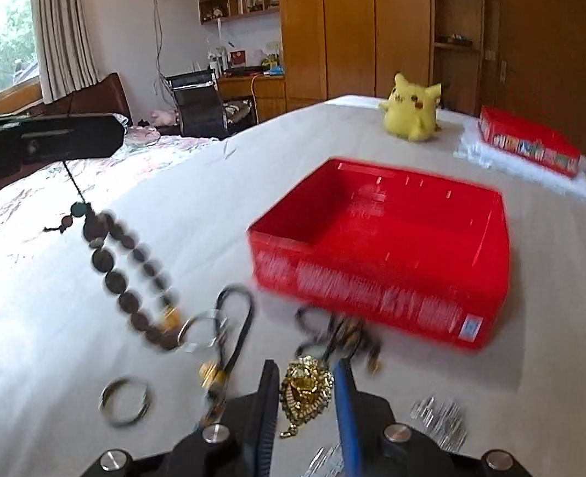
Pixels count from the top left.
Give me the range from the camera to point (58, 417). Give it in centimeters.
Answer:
Its depth is about 22.6 centimeters.
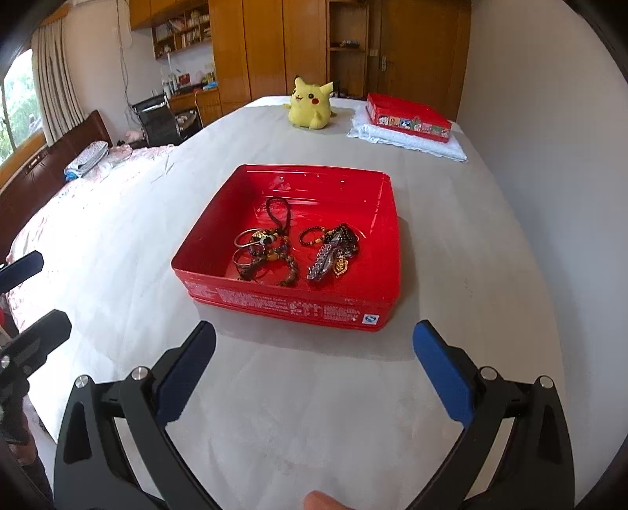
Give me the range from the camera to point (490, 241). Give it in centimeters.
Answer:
Its depth is about 35.1 centimeters.
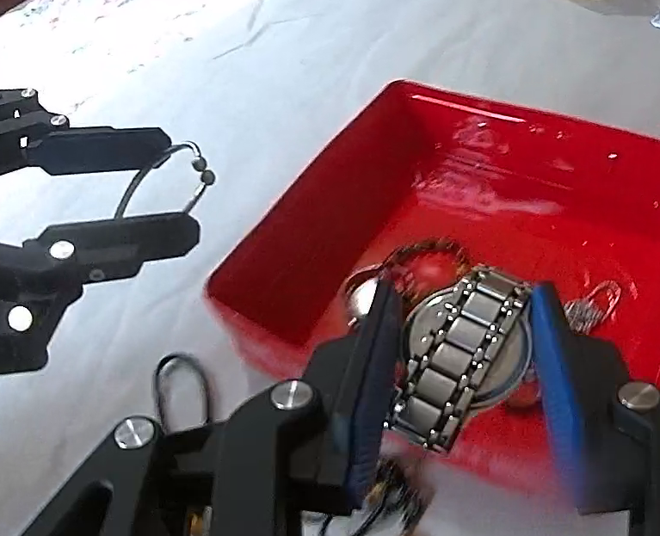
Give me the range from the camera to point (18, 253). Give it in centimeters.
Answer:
Its depth is about 14.1 centimeters.
